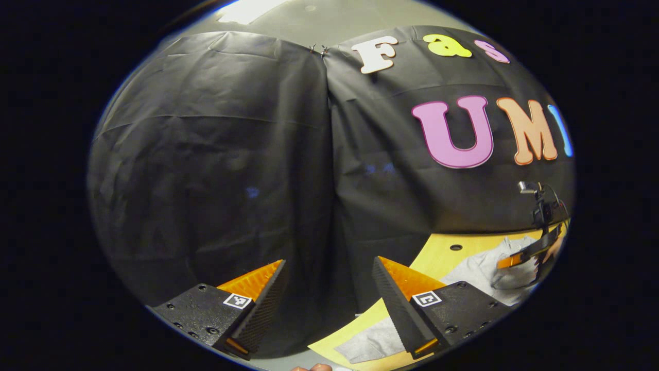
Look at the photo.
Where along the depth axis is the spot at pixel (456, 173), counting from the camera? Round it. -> That's 51 cm.
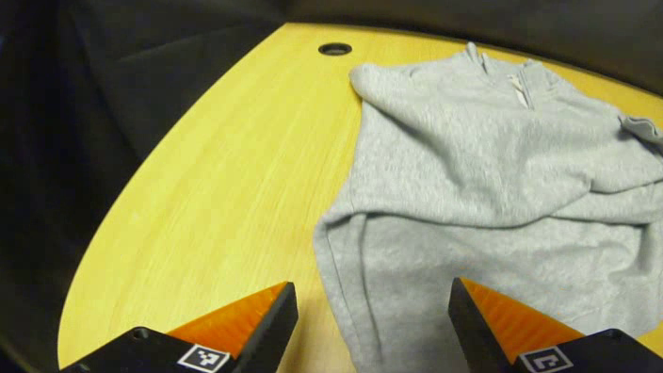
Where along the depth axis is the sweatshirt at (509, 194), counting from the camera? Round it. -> That's 20 cm.
